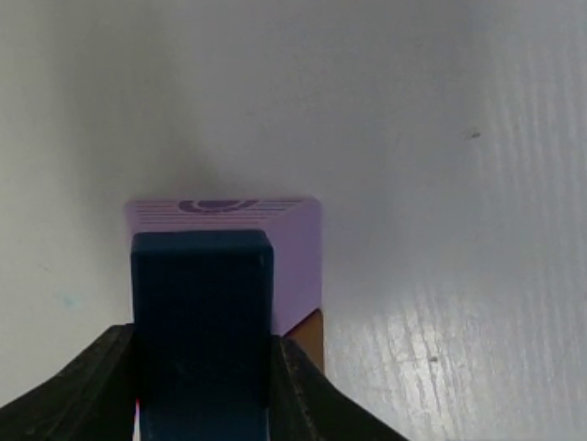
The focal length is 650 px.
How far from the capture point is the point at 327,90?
0.161 m

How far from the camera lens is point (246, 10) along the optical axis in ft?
0.518

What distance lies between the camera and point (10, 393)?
196mm

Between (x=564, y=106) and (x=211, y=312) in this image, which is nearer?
(x=211, y=312)

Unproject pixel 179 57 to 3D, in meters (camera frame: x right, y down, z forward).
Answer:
(-0.028, -0.040, 0.162)

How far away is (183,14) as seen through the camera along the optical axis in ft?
0.523

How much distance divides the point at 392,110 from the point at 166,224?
0.060 metres

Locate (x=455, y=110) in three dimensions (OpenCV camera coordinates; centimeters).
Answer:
(3.8, -2.6, 16.0)

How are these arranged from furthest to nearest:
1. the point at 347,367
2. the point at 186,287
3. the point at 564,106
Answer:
the point at 347,367 → the point at 564,106 → the point at 186,287

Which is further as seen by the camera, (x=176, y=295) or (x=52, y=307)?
(x=52, y=307)

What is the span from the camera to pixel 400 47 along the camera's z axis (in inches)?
6.19

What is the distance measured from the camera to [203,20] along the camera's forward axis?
0.524ft

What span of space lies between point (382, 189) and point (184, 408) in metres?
0.072

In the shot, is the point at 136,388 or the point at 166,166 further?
the point at 166,166

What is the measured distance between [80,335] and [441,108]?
118 mm

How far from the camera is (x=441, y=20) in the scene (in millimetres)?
155

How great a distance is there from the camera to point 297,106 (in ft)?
0.535

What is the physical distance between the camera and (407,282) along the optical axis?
0.173 m

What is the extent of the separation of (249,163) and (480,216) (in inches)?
2.31

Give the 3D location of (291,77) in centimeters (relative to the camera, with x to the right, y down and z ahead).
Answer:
(-0.1, -3.4, 16.1)

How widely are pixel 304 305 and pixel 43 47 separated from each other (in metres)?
0.094

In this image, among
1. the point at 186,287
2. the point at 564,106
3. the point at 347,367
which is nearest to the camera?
the point at 186,287

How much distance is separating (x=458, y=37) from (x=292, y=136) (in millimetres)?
44
